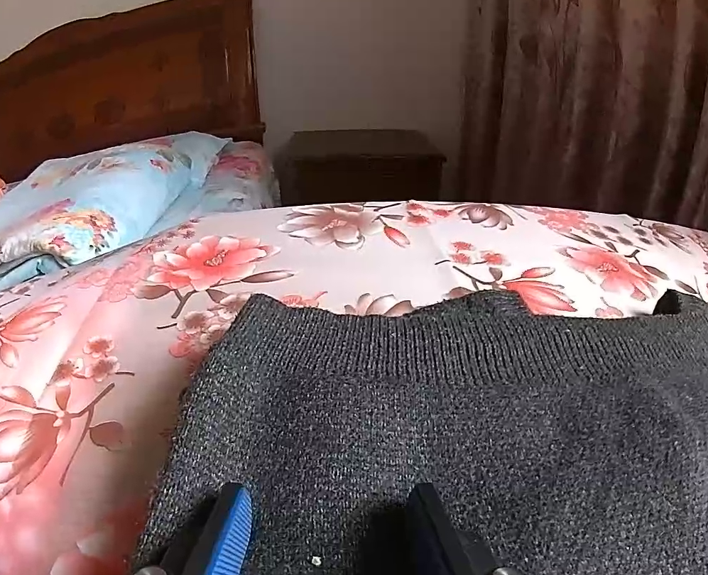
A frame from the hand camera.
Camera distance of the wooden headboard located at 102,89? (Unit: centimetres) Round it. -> About 125 cm.
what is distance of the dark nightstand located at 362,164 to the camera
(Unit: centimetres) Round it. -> About 130 cm.
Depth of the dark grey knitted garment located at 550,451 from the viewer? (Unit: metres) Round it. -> About 0.13 m.
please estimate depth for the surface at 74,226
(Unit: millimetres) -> About 583 mm.
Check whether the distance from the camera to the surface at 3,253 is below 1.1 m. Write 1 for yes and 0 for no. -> 1
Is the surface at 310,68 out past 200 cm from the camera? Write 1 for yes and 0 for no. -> 0
